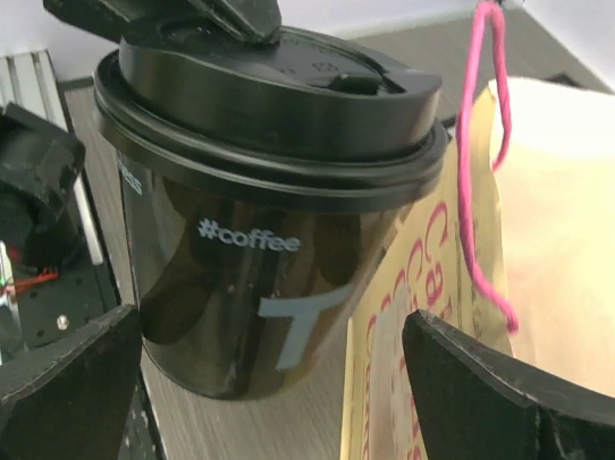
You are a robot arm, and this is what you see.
the black cup from gripper fingertips: 2.9 in
